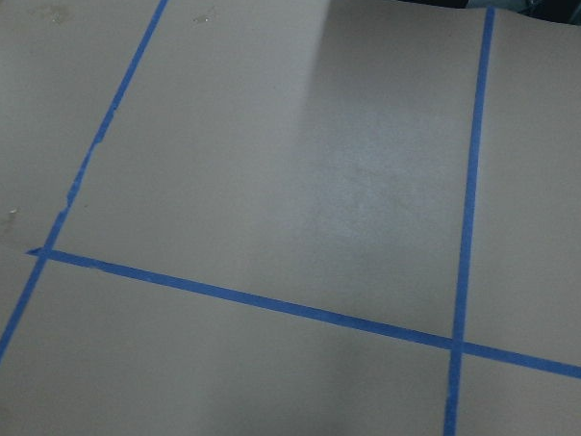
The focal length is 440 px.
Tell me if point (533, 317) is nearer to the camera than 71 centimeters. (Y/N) Y
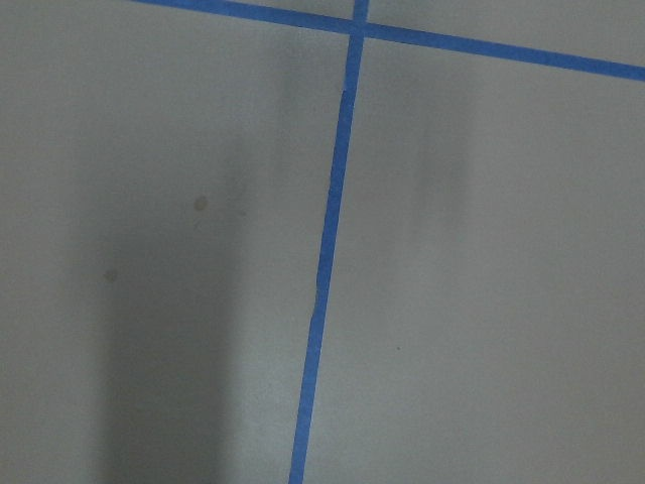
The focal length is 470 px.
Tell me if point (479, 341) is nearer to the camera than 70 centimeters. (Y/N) Y
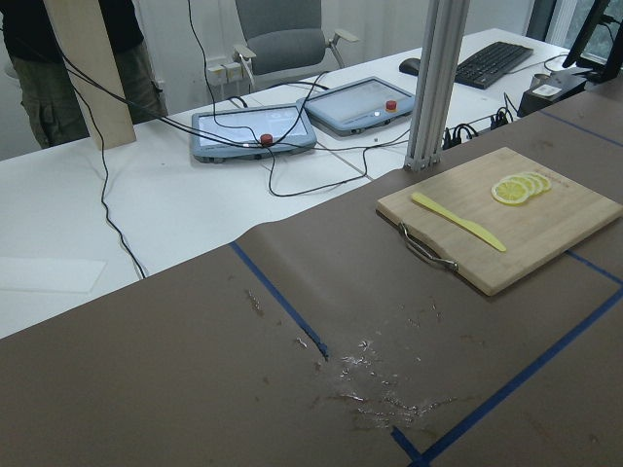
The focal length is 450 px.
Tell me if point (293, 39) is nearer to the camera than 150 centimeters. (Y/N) N
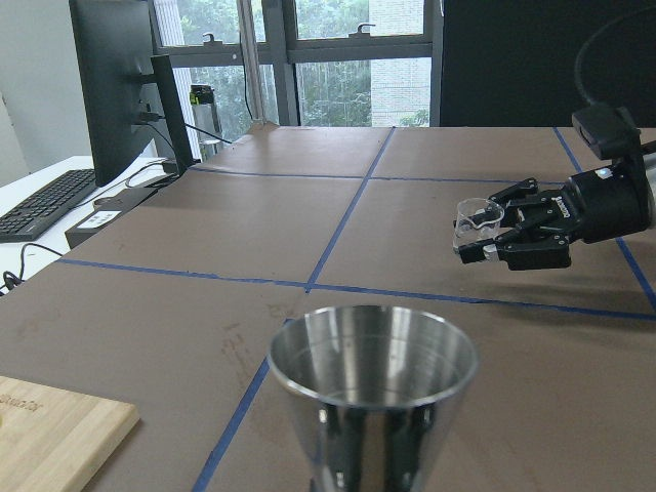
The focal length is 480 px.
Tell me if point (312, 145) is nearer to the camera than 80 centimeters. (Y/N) N
